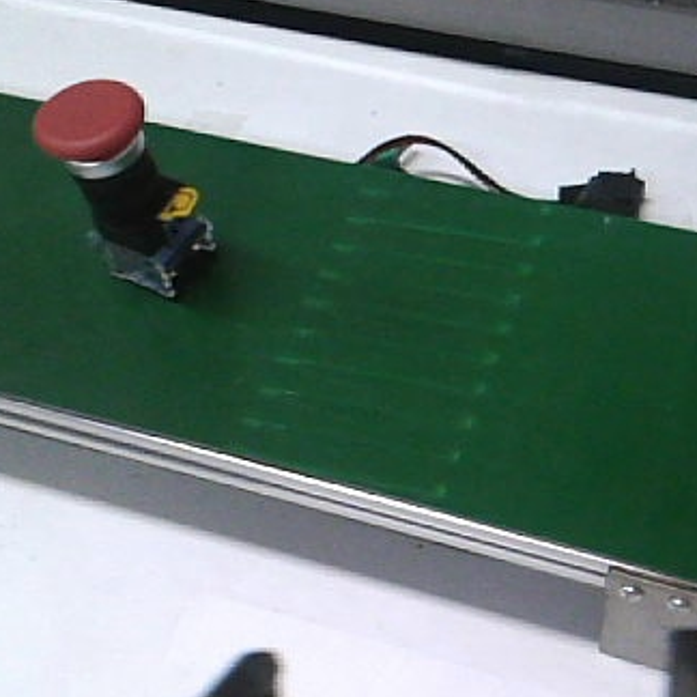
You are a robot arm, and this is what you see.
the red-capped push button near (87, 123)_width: 3.5 centimetres
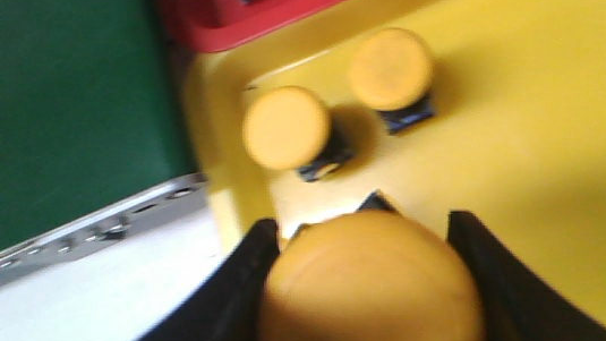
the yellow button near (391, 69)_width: 3.9 centimetres
